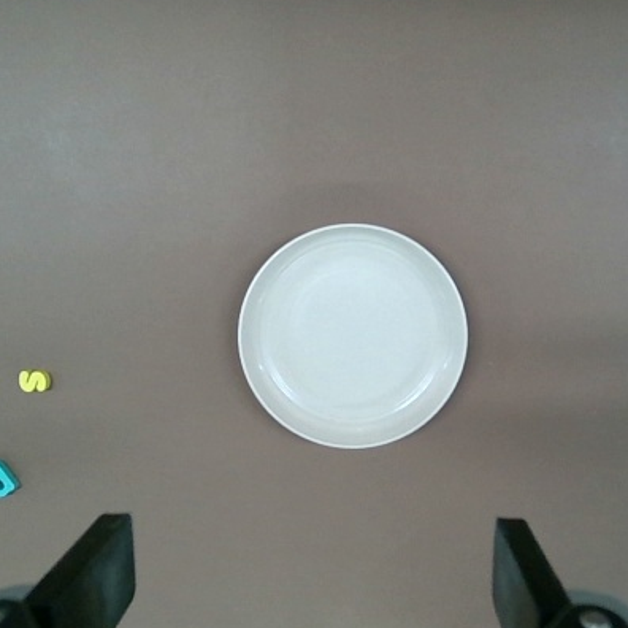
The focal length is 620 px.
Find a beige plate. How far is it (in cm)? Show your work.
Location: (351, 338)
Edges: (237, 336), (468, 336)
Size in the image = 468 - 237 = 231 px
Real size ≈ 20.1 cm
Depth = focal length × real size / size in the image = 620 × 20.1 / 231 = 53.9 cm
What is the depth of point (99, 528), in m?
0.139
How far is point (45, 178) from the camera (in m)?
0.535
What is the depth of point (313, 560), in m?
0.589
